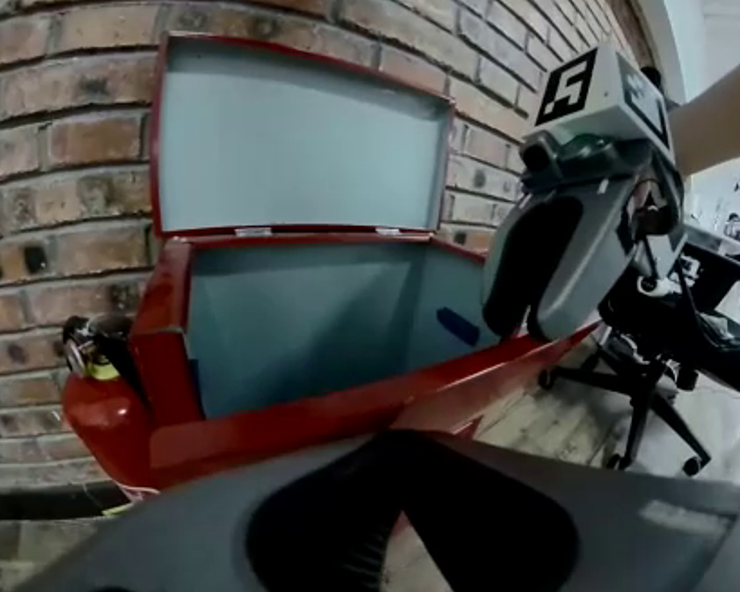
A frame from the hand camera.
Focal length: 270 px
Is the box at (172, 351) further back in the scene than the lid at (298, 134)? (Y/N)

N

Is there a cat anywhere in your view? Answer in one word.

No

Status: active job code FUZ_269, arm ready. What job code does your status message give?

The active job code is FUZ_269.

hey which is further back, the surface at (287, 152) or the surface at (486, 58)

the surface at (486, 58)

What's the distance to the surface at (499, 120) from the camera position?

40.8 centimeters

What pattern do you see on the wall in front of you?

The wall has a brick pattern with pale mortar lines.

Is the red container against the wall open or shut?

The red container is open, with its top raised against the wall.

